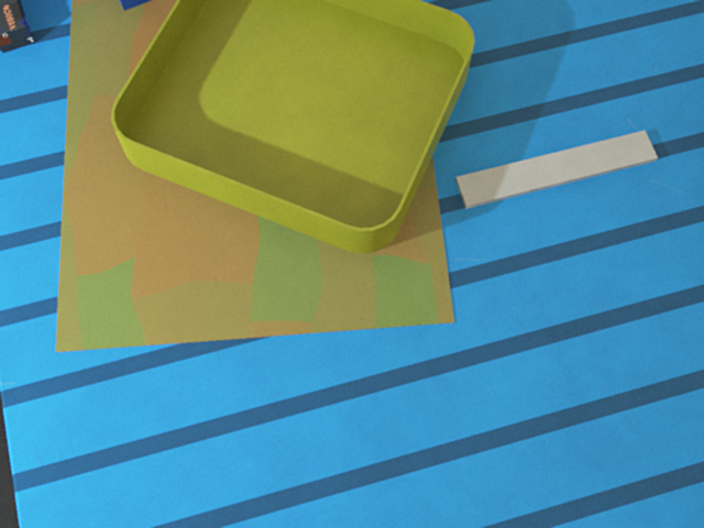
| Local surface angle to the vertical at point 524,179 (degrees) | 90 deg |
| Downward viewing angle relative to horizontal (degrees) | 67 deg |
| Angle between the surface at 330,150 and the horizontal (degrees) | 0 deg |
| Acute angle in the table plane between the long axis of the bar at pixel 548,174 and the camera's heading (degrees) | 73 deg |
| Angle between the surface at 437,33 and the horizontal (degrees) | 89 deg |
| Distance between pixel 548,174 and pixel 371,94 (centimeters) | 15 cm |
